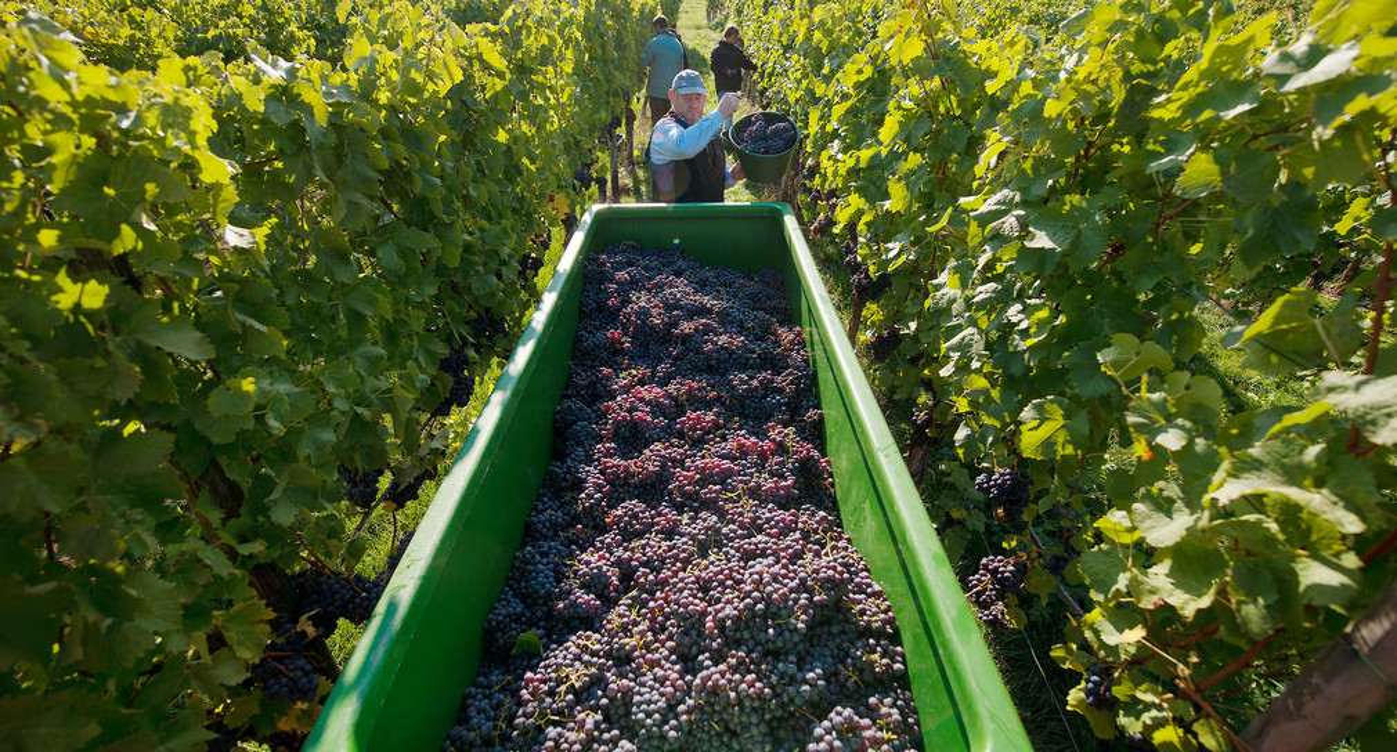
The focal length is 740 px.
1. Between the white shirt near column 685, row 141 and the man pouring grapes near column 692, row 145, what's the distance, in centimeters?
5.1 centimeters
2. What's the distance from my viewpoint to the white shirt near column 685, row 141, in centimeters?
466.2 centimeters
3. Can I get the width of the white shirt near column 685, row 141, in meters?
0.458 meters
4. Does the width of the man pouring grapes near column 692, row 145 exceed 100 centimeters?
no
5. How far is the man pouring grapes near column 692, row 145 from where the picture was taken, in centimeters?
466.2 centimeters
